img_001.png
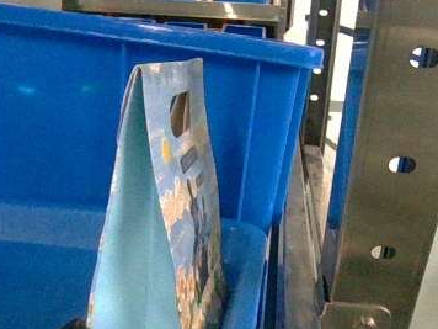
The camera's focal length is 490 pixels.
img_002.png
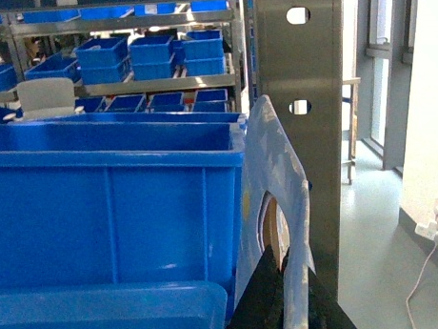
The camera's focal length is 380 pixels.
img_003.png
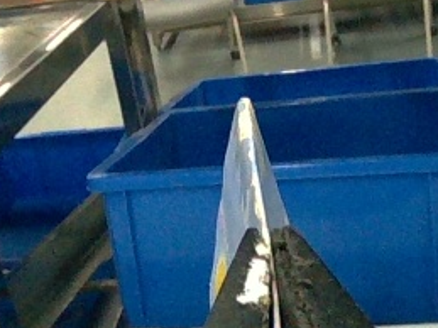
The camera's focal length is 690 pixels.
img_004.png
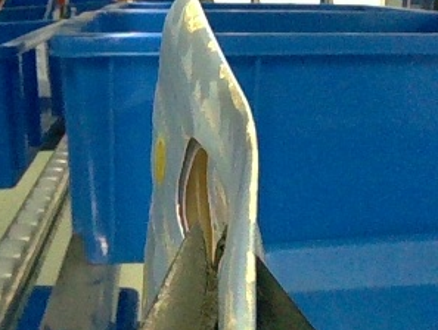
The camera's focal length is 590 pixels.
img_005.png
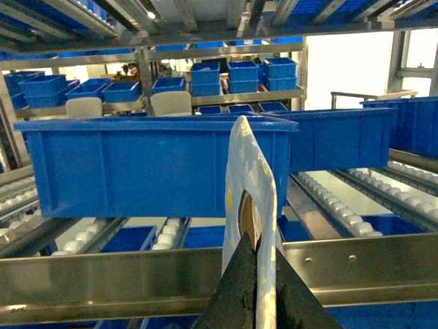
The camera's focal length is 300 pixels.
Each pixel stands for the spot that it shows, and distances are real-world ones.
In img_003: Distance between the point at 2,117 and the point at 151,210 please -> 27.8cm.
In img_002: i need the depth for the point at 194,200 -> 40.4cm.
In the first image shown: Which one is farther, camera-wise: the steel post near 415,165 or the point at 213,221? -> The point at 213,221.
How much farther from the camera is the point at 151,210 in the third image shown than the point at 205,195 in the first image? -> 39.9cm.
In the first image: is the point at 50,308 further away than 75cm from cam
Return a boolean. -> False
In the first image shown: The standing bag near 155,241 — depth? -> 21.6cm.
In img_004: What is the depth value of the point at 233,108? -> 9.4cm.
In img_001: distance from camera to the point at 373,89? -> 22.1cm.
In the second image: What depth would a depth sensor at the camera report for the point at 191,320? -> 39.4cm.
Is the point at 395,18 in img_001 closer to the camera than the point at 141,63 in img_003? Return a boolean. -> True
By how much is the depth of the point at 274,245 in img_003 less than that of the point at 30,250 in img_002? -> 32.7cm.
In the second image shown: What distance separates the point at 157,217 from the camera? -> 41.0cm.
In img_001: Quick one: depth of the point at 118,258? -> 21.0cm.
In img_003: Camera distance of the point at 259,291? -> 8.4cm.
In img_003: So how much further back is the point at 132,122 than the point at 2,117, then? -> 52.5cm.
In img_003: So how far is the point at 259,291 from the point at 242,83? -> 120.7cm.
